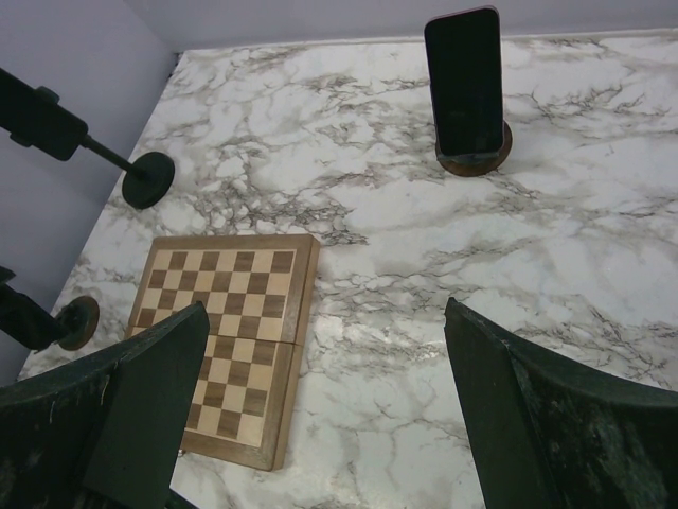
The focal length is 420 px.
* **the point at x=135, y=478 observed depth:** 97 millimetres.
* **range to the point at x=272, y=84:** 719 millimetres.
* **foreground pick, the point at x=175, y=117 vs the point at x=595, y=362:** The point at x=595, y=362.
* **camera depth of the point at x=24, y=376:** 710 millimetres.
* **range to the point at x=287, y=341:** 506 millimetres.
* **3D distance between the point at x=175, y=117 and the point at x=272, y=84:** 216 millimetres.
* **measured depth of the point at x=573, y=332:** 414 millimetres.
